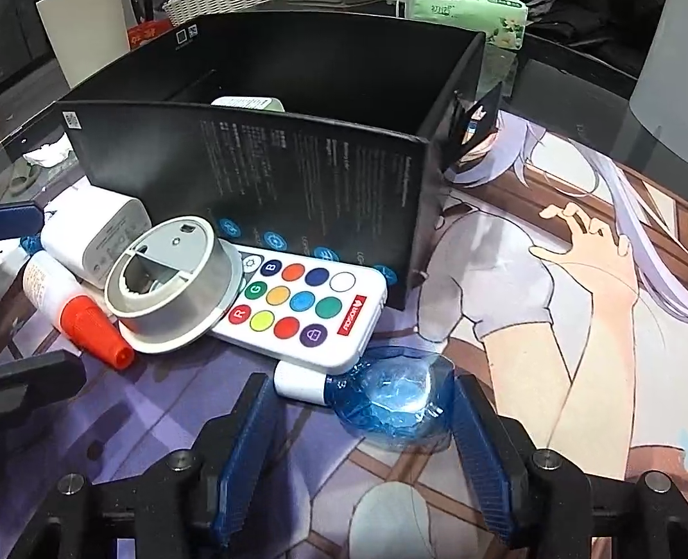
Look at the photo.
**Judging from the image, how far is the spot at column 197, row 78 from the spot at column 63, row 464, in millimeters? Reply in plain English.**
From the spot at column 197, row 78 to the spot at column 63, row 464 it is 226 mm.

**Judging from the image, how far is the spot at column 610, row 308 from the spot at column 549, row 211, in millimeters? Reply in plain English.**
From the spot at column 610, row 308 to the spot at column 549, row 211 it is 61 mm.

**Judging from the image, how far is the spot at column 58, row 195 from the spot at column 151, row 260, in millimeters? Reply in plain English.**
From the spot at column 58, row 195 to the spot at column 151, row 260 it is 153 mm.

**Of the spot at column 549, row 211 and the spot at column 610, row 308, which has the smaller depth? Reply in plain English.**
From the camera's viewpoint, the closer of the spot at column 549, row 211 and the spot at column 610, row 308 is the spot at column 610, row 308.

**Could you check if the spot at column 151, row 260 is closer to the camera than 90 mm? True or false?**
false

**Give me the difference in range between the spot at column 635, row 140 and the spot at column 63, row 464, the first being farther. In millimeters, please. Reply in plain English.**
Compared with the spot at column 63, row 464, the spot at column 635, row 140 is farther from the lens by 131 mm.

**Depth reading at the spot at column 197, row 78, in millimeters? Reply in plain English.**
The estimated depth of the spot at column 197, row 78 from the camera is 217 mm.

